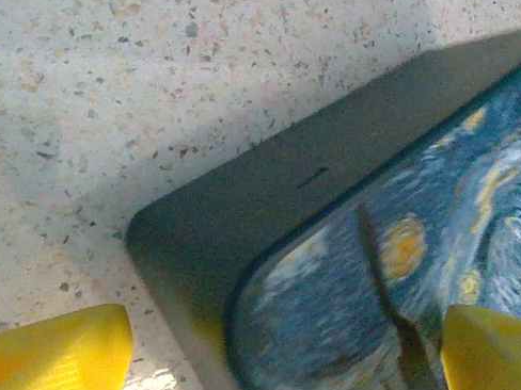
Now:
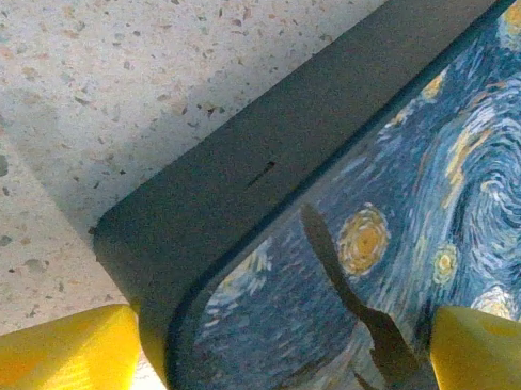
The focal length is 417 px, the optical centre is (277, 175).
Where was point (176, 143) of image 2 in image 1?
[148, 188]
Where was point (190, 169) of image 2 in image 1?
[159, 221]
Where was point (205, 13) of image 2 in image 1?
[172, 52]
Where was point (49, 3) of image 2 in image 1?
[4, 58]
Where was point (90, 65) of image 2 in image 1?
[51, 117]
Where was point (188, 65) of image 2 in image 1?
[156, 107]
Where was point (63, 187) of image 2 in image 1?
[30, 244]
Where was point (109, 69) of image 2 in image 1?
[72, 120]
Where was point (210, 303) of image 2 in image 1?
moved
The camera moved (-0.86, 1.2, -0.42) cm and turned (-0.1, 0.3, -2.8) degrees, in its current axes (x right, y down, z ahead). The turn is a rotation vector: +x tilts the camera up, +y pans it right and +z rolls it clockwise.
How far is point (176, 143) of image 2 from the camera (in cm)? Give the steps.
Match in image 1: (148, 188)
Lens distortion: small
Without the rotation = (148, 188) rotated by (0.1, -0.3, 2.8) degrees = (145, 181)
Parallax in y = 181 - 143 = 38 px
Pixels from centre = 181 - 175 = 6 px
Depth = (focal length * move down - pixels from centre * move ahead) / parallax = (417 * 1.2 - 6 * (-0.42)) / 38 = (500.4 - (-2.52)) / 38 = 502.92 / 38 = 13.2 cm
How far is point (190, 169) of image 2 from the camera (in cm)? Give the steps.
Match in image 1: (159, 221)
Lens distortion: small
Without the rotation = (159, 221) rotated by (0.1, -0.3, 2.8) degrees = (155, 214)
Parallax in y = 214 - 169 = 45 px
Pixels from centre = 214 - 175 = 39 px
Depth = (focal length * move down - pixels from centre * move ahead) / parallax = (417 * 1.2 - 39 * (-0.42)) / 45 = (500.4 - (-16.38)) / 45 = 516.78 / 45 = 11.5 cm
